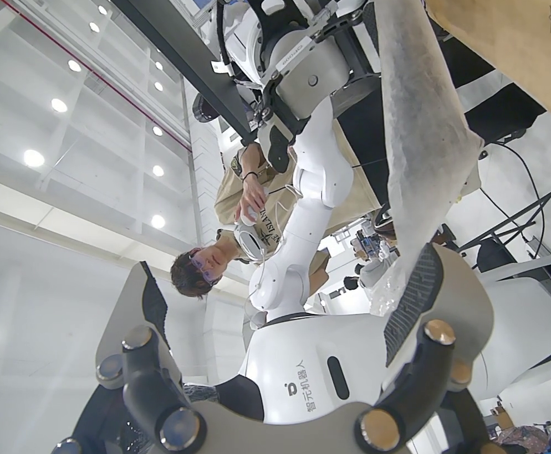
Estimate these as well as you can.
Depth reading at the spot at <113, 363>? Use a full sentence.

The distance between the lens and the spot at <113, 363> is 77 millimeters.

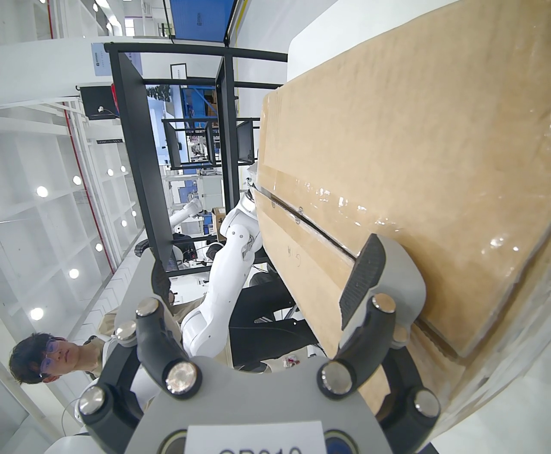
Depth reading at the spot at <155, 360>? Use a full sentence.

The distance between the lens and the spot at <155, 360> is 62 millimeters.

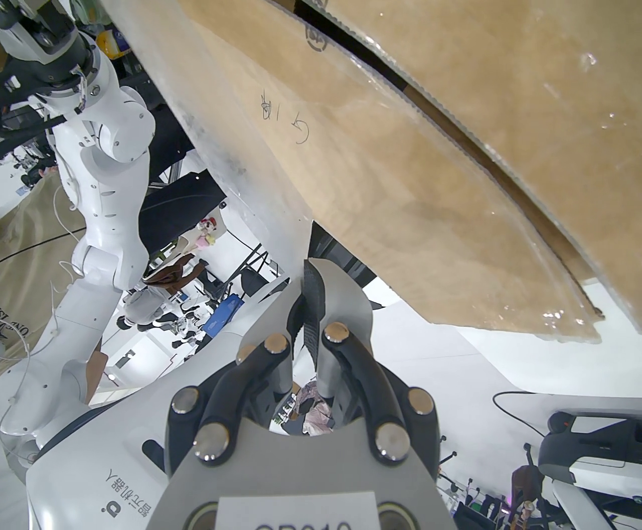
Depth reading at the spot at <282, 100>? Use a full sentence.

The distance between the lens and the spot at <282, 100> is 118 millimeters.

